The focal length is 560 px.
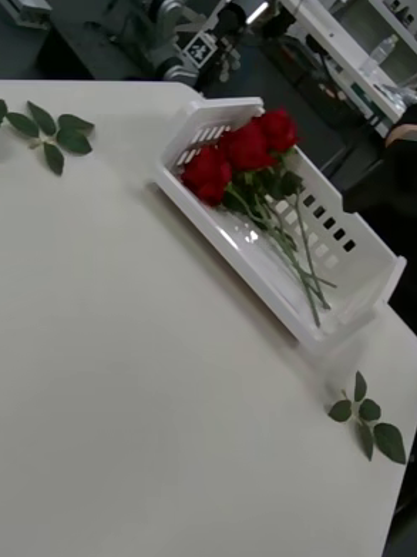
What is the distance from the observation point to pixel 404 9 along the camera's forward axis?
517.9cm

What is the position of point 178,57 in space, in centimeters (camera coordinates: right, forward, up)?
(-12.3, 239.7, 89.8)

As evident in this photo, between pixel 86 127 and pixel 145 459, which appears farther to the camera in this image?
pixel 86 127

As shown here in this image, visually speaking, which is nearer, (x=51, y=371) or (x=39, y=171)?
(x=51, y=371)

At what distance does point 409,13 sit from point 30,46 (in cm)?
394.9

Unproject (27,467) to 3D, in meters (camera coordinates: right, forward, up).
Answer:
(-0.135, 0.402, -0.141)

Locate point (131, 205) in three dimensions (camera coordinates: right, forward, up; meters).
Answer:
(-0.097, 0.722, 0.090)

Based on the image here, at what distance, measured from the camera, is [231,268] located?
783 millimetres

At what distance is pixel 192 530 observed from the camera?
0.456 m

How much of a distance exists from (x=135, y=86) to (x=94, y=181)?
13.06 inches

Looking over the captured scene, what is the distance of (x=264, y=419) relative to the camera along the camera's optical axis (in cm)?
61.6

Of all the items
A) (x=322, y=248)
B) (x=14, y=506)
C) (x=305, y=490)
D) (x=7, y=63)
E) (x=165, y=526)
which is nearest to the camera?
(x=14, y=506)

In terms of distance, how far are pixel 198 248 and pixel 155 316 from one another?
6.91 inches

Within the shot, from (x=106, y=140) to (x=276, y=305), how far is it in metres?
0.325

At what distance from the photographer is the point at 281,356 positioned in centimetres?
72.1

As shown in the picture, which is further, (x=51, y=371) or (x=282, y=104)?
(x=282, y=104)

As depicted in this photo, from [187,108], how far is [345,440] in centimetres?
47.0

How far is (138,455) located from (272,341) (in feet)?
0.996

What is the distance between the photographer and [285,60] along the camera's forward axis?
15.778 ft

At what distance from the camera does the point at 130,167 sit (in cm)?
78.3

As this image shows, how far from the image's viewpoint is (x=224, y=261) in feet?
2.562

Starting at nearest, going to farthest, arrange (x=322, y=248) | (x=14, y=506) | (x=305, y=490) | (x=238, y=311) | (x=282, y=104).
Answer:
(x=14, y=506) → (x=305, y=490) → (x=238, y=311) → (x=322, y=248) → (x=282, y=104)

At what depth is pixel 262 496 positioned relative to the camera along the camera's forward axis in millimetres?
536
